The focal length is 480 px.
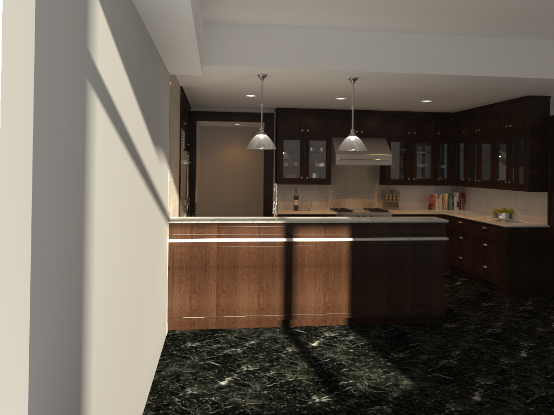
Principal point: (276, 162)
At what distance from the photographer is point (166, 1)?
8.32ft

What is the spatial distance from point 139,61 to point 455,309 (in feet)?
14.9

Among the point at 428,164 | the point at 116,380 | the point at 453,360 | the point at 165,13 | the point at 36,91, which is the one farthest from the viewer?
the point at 428,164

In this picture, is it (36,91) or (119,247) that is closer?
(36,91)

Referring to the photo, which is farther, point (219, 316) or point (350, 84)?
point (350, 84)

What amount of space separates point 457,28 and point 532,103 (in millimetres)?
2242

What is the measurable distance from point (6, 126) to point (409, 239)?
14.9 ft

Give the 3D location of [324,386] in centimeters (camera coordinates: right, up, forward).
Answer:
(35, -166, 352)

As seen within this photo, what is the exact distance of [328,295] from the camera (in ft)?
15.8

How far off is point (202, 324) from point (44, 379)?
3.58 metres

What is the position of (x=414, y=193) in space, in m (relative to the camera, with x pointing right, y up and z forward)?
(2.42, -0.54, 8.39)

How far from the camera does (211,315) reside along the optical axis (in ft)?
15.3

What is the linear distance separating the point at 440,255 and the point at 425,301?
51cm

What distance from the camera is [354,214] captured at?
7556mm

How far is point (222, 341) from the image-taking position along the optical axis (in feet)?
14.5

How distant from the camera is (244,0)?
3.97 m

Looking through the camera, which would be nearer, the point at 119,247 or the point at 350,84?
the point at 119,247

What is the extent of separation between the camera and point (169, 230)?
462cm

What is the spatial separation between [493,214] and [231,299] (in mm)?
3992

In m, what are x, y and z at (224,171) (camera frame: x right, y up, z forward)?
(-1.26, -0.21, 11.50)

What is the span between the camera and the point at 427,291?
495 cm

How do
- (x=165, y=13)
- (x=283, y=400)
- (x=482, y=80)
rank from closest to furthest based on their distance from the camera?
(x=165, y=13)
(x=283, y=400)
(x=482, y=80)

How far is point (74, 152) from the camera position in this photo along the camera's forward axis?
60.7 inches
